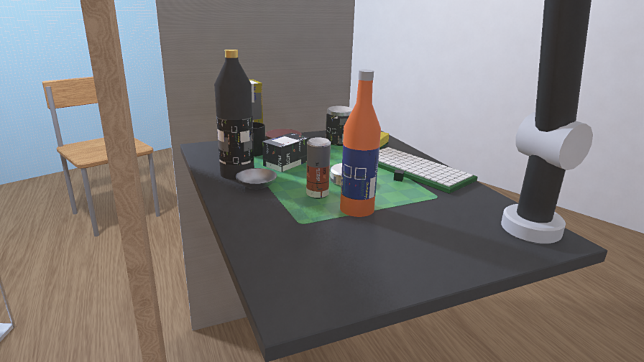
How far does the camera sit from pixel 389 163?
1.189 meters

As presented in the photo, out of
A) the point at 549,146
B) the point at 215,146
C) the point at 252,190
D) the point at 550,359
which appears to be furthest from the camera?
the point at 550,359

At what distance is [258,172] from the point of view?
1098 millimetres

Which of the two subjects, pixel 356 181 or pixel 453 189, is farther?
pixel 453 189

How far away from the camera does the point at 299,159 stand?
1.196m

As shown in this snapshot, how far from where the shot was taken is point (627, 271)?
2.395 metres

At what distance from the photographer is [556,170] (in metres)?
0.812

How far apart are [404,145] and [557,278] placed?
1487 mm

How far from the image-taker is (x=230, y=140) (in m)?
1.059

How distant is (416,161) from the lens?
1209 mm

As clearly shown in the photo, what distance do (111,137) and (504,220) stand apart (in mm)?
761

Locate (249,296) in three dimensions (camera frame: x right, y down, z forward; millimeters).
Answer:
(-112, 179, 677)

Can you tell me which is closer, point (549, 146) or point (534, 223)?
point (549, 146)

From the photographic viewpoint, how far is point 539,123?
31.43 inches

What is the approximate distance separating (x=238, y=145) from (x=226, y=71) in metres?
0.177

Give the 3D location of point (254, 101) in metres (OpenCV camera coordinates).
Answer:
(-0.199, -0.235, 1.287)

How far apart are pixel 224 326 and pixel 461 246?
54.24 inches
